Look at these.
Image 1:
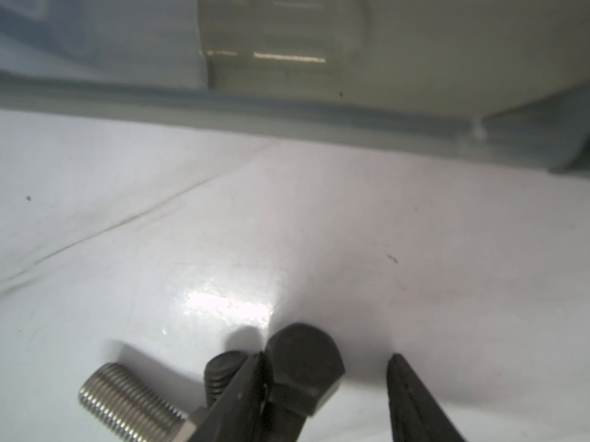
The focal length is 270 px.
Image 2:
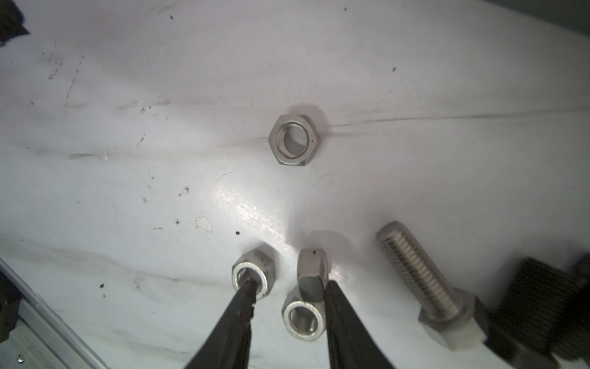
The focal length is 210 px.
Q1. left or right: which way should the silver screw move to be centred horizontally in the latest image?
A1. left

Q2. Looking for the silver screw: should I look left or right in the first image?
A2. left

